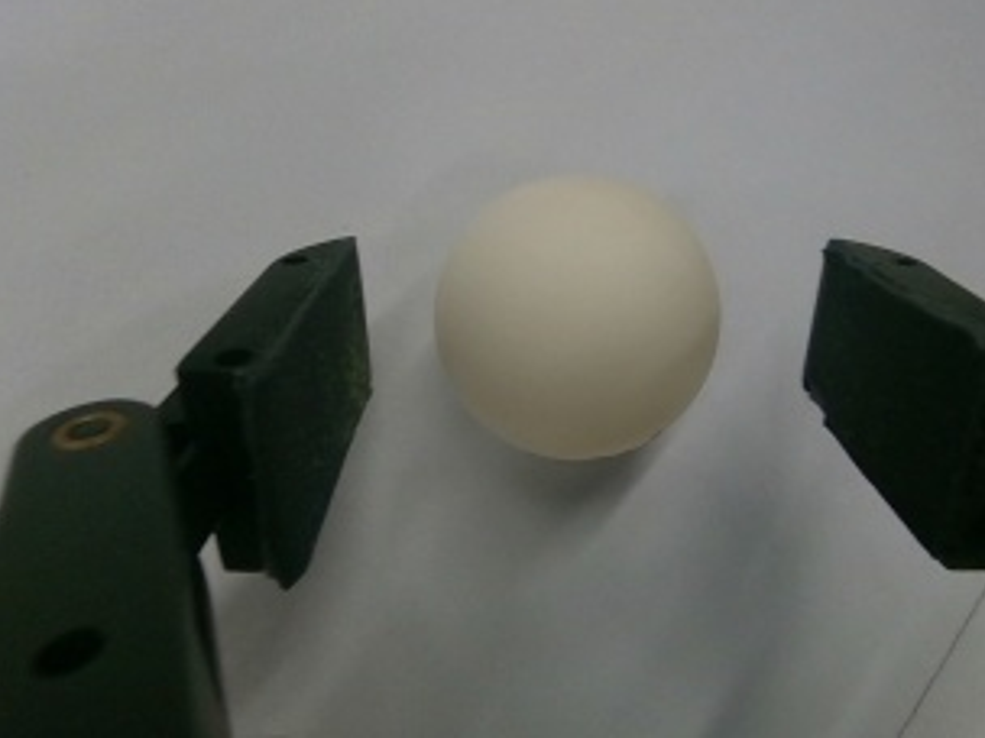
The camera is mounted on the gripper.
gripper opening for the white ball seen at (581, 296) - 1.5 in.
